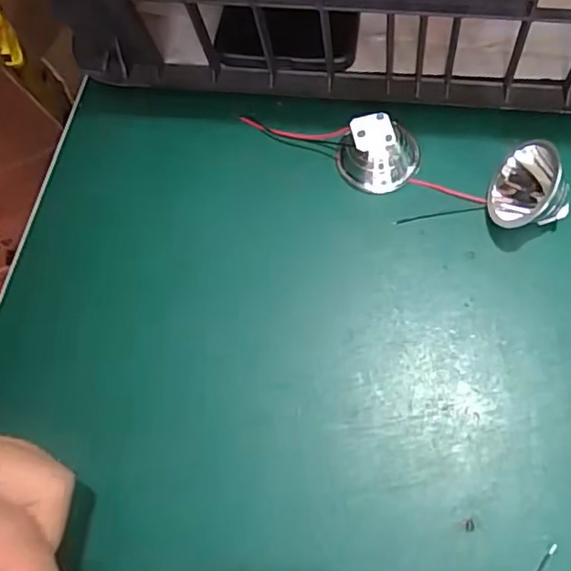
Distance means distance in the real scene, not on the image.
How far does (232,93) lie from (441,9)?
0.13m

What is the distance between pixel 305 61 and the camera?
30.3 cm

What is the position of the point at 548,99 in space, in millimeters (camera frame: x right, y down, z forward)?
(142, -101, 283)

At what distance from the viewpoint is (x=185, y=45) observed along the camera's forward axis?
350 mm

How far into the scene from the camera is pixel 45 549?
0.22 metres

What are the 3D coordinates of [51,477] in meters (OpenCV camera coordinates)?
(-0.077, 0.061, 0.230)

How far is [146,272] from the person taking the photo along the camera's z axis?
0.30m

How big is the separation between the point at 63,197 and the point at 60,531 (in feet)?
0.50

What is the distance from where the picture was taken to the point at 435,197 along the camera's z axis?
28.4 cm

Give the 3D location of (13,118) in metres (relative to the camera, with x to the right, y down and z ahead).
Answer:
(-0.219, -0.144, 0.496)

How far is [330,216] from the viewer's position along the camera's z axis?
0.29 metres

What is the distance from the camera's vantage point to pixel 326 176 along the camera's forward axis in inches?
11.67

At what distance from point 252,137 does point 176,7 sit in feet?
0.31

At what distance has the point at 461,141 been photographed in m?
0.29

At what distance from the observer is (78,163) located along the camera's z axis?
316 mm
